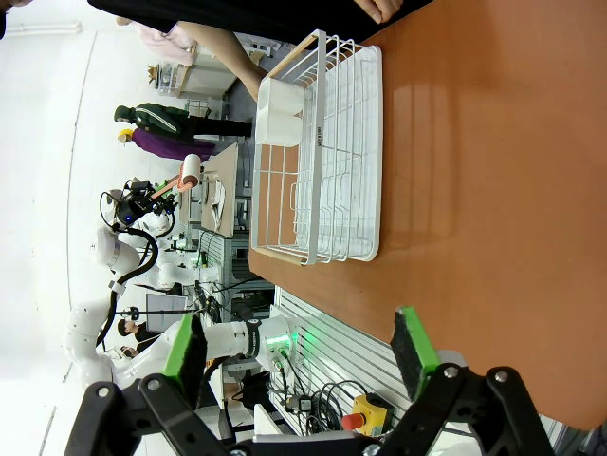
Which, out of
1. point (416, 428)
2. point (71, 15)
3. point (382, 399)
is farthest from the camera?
point (71, 15)

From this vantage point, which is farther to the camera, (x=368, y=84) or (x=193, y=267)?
(x=193, y=267)

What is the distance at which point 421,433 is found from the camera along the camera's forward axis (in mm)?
73

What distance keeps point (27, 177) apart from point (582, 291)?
4.255 m

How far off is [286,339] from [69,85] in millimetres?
3758

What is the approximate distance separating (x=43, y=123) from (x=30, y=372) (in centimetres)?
287.7

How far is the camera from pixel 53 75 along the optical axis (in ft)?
9.347

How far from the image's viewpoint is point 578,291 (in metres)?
0.288

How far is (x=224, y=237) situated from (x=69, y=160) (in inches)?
91.25

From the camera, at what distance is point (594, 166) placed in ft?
0.886

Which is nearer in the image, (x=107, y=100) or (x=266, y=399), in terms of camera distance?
(x=266, y=399)

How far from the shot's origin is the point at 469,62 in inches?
16.41

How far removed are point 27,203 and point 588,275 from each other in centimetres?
422.7

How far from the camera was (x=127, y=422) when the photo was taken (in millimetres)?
85

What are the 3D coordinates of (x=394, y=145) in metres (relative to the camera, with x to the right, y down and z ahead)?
(0.159, -0.157, 0.578)

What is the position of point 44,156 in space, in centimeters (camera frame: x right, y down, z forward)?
(-284.1, -85.6, 291.9)

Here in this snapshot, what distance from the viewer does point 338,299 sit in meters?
0.733

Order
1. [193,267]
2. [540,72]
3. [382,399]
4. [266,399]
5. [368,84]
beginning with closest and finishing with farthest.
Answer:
1. [540,72]
2. [368,84]
3. [382,399]
4. [266,399]
5. [193,267]

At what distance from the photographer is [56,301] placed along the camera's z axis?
10.117 feet

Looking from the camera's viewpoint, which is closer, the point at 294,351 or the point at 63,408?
the point at 294,351

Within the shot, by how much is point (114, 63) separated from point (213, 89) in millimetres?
1264

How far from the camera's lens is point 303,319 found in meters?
1.070

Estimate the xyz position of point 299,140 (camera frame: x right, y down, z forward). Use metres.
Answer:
(-0.012, -0.228, 0.808)
